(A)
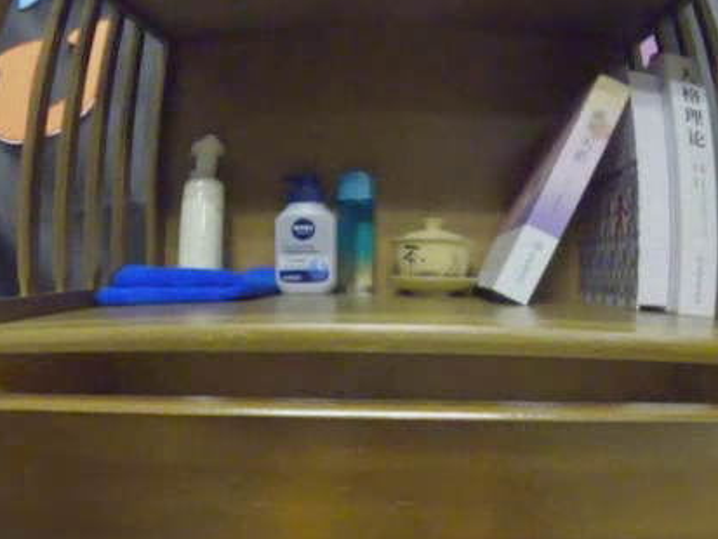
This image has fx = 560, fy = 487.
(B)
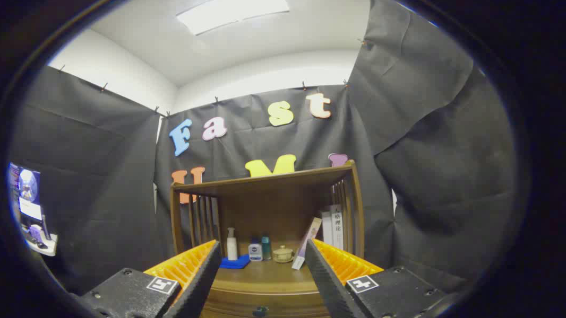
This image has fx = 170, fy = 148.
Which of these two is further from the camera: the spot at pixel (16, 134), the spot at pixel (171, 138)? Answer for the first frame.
spot at pixel (16, 134)
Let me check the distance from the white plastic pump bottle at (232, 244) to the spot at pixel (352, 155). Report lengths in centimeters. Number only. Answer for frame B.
95.6
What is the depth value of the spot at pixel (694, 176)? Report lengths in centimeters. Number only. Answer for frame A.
38.7
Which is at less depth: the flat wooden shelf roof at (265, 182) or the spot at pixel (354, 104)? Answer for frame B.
flat wooden shelf roof at (265, 182)
